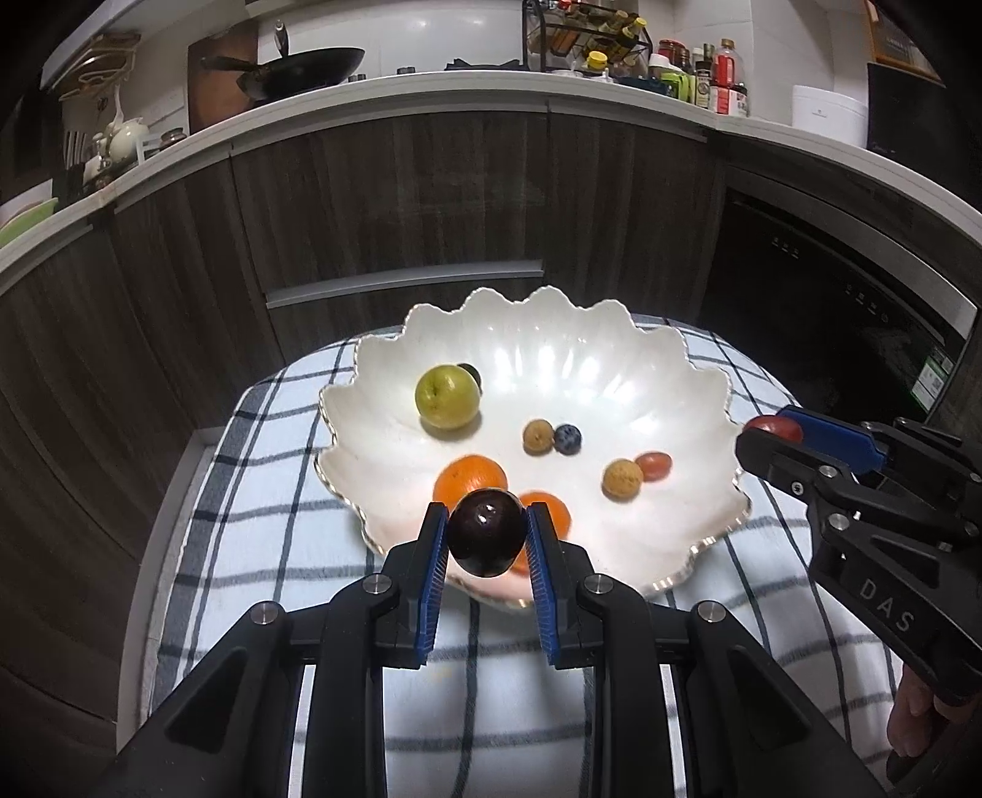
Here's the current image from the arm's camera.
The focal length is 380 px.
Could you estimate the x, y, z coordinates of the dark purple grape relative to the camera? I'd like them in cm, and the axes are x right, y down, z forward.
(0.0, 3.3, 10.6)
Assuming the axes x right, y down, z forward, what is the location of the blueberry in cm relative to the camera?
(5.8, 1.5, 26.4)
